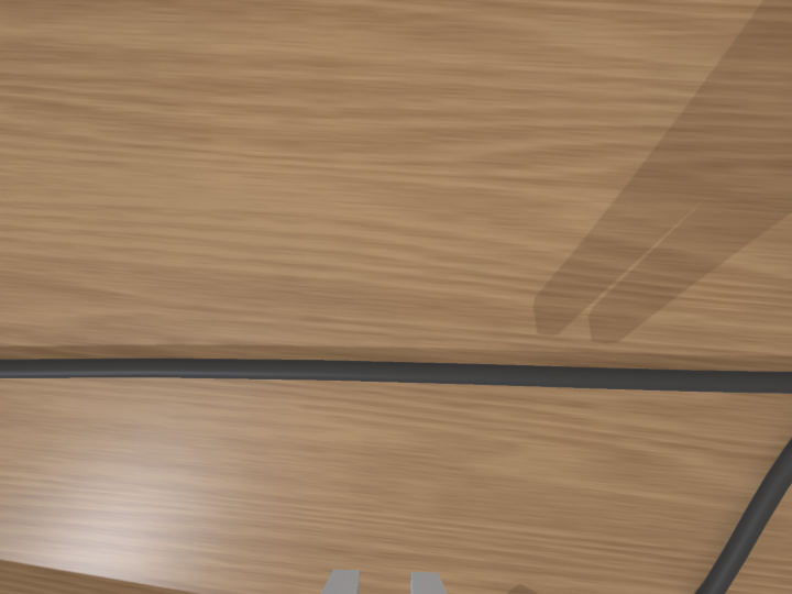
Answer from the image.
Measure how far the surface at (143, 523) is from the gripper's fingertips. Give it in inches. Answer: 4.6 inches
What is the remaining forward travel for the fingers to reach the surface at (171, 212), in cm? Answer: 4.8 centimetres
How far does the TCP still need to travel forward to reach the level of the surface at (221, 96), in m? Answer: 0.039 metres
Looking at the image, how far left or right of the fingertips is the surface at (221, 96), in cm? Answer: left: 5.1 centimetres
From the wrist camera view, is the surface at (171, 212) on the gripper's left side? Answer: yes
